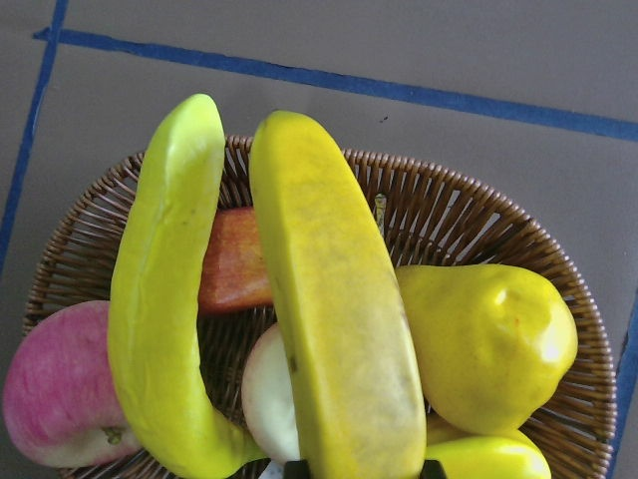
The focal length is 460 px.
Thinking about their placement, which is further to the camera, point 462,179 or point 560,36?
point 560,36

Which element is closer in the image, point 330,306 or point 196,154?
point 330,306

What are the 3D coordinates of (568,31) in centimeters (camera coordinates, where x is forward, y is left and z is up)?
(25.9, -14.0, 11.6)

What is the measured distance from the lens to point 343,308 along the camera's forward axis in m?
0.14

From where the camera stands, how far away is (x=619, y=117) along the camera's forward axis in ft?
0.82

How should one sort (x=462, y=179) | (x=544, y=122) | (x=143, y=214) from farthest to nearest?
1. (x=544, y=122)
2. (x=462, y=179)
3. (x=143, y=214)

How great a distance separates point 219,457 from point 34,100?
280 mm

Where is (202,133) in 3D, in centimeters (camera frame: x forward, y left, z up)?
(20.3, 5.2, 4.6)

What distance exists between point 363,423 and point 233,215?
0.444 feet

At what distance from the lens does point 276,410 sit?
0.659 ft

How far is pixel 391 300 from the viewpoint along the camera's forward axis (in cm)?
14.0

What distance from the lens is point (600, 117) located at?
9.98 inches

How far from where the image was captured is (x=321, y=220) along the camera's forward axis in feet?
0.47

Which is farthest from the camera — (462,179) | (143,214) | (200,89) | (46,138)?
(46,138)

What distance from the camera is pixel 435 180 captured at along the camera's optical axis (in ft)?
0.75

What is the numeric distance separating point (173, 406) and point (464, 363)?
0.399 feet

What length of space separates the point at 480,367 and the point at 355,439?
7.8 cm

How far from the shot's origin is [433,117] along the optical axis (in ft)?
0.89

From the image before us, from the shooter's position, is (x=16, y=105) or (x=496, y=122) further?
(x=16, y=105)

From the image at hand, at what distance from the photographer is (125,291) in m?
0.19

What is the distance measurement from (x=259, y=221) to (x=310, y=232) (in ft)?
0.07

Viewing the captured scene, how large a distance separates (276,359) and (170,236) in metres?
0.07

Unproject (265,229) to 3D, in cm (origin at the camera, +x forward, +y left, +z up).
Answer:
(15.2, 1.8, 0.3)
